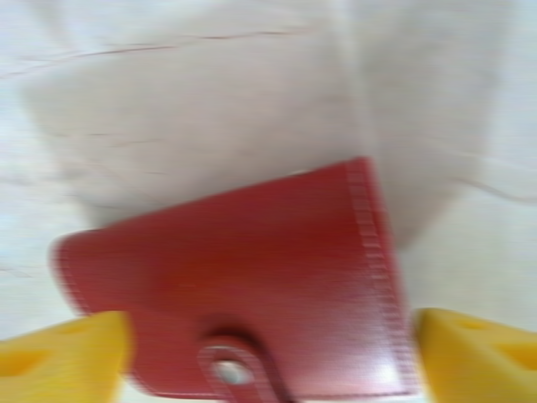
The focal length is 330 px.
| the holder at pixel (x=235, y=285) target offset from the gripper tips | 9 millimetres to the left; 14 millimetres up; 1 millimetre forward |
